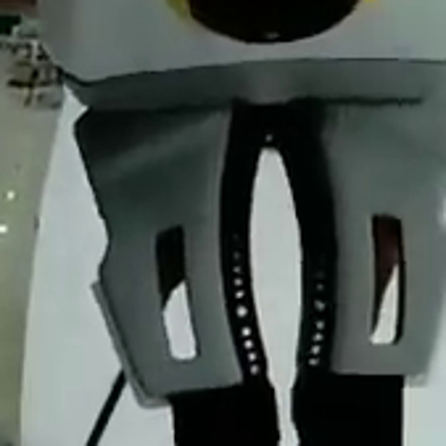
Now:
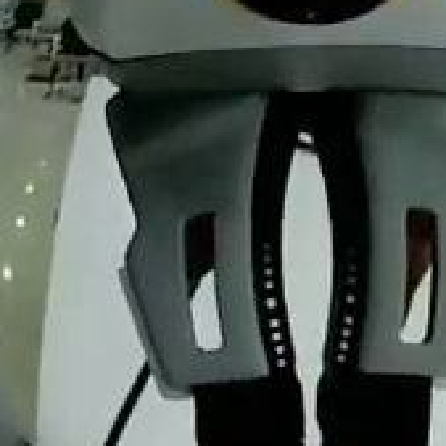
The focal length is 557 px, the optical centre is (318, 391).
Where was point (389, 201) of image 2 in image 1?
[354, 208]
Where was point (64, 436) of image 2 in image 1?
[46, 445]
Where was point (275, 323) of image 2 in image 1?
[247, 331]
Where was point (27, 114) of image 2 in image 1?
[7, 120]
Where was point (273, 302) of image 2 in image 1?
[244, 310]
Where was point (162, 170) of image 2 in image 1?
[132, 185]
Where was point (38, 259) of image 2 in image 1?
[20, 266]
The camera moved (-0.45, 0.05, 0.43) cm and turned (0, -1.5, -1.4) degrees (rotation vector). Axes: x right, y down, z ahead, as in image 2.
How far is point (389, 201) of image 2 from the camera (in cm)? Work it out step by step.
In image 1: (354, 208)
Lens distortion: too large to triangulate
Depth by eye ≈ 11.3 cm
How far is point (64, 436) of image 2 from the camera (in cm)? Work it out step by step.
In image 1: (46, 445)
Lens distortion: too large to triangulate
Depth by eye ≈ 32.6 cm
